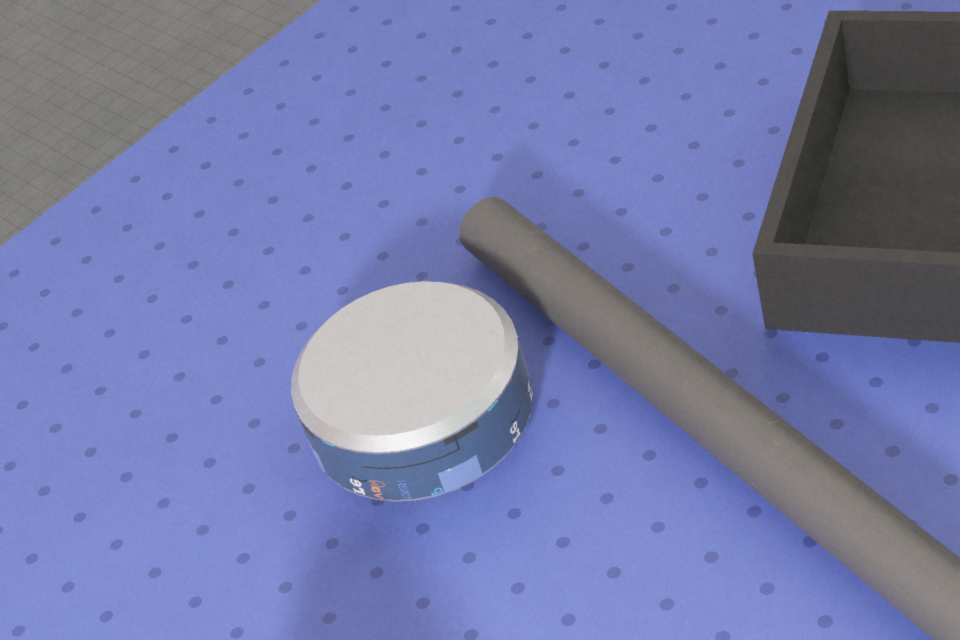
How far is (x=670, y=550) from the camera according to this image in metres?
0.66

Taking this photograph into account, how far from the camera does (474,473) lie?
0.69 metres

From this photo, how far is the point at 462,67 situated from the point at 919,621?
37.8 centimetres

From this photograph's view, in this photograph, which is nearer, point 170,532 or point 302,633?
point 302,633

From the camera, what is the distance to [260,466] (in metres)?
0.73

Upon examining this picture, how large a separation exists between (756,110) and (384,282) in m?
0.17

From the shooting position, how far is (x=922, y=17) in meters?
0.77

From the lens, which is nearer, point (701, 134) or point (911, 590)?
point (911, 590)

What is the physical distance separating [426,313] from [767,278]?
12.5 centimetres

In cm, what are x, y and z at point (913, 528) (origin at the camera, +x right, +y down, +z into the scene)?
(13.7, 6.6, 61.2)

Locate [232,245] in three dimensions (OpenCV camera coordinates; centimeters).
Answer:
(-10.5, -3.2, 82.6)

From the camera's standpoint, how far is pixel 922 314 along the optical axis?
2.265 ft

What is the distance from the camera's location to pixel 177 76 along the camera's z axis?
8.148 ft

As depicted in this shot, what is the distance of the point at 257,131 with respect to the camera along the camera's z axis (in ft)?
2.89

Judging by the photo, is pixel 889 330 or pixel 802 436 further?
pixel 889 330

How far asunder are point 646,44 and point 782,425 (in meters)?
0.26

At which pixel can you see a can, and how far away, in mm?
(413,391), 689 mm

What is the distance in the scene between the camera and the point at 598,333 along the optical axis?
2.325ft
